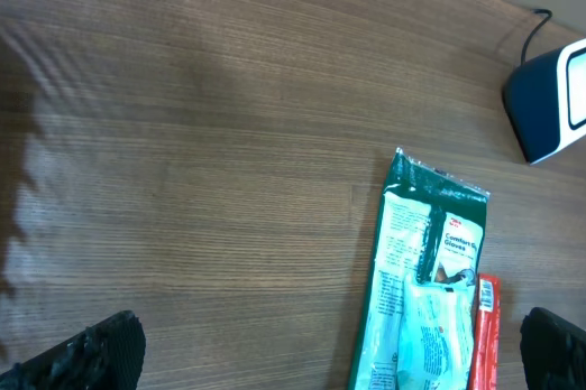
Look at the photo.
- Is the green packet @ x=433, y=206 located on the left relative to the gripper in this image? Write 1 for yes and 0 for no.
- 0
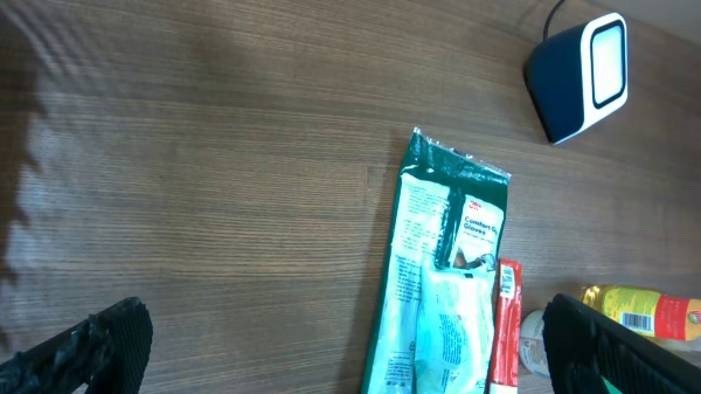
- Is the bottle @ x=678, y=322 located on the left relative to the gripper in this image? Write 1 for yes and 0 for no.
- 0
